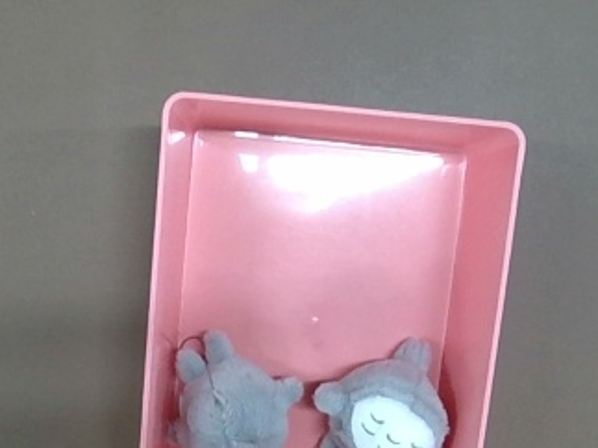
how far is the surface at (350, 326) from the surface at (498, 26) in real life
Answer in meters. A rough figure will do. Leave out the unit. 0.26
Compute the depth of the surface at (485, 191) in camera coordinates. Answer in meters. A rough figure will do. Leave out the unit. 0.54
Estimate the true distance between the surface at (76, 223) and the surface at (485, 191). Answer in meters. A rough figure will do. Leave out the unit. 0.32
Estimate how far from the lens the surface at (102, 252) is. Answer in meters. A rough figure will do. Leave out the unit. 0.57
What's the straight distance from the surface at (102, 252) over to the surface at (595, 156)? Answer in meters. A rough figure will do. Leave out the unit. 0.40
